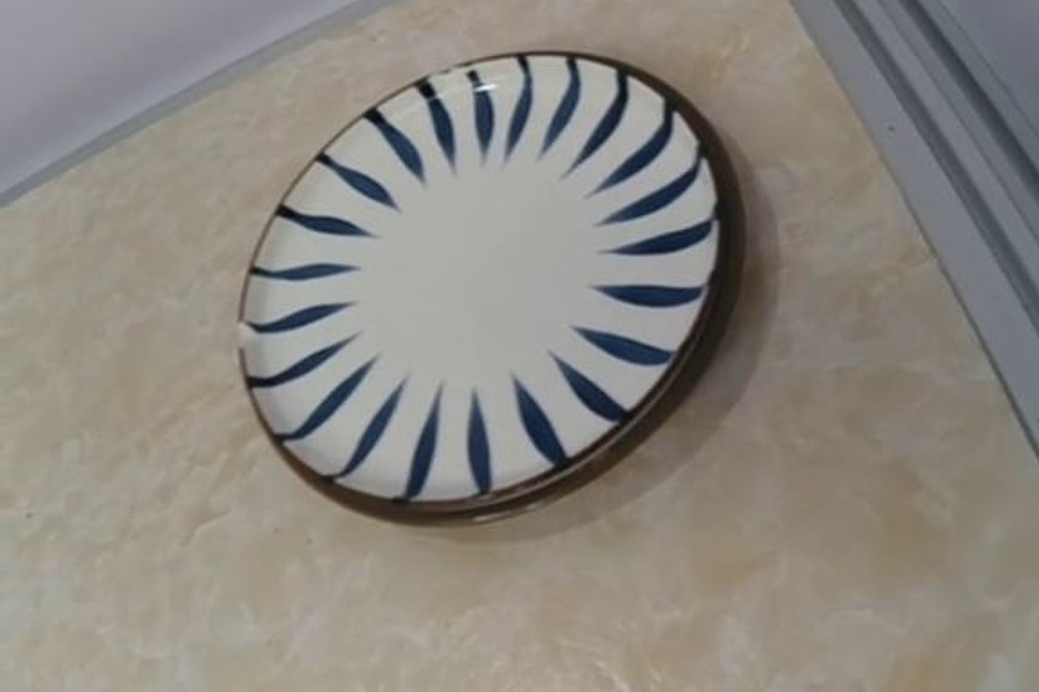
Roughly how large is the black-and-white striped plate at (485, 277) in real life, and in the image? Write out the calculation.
Actual size ≈ 20.5 cm
Opposite edges: (266, 429), (719, 141)
Size in the image = √((719 - 266)² + (429 - 141)²) = 537 px
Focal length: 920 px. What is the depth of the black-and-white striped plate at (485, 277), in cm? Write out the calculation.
Distance from the camera = focal length · actual size / size in the image = 920 · 20.5 / 537 = 35.1 cm
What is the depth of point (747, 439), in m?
0.31
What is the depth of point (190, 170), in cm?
48.0
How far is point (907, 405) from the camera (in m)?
0.30
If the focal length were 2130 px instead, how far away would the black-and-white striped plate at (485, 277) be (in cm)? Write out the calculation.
Distance from the camera = focal length · actual size / size in the image = 2130 · 20.5 / 537 = 81.3 cm
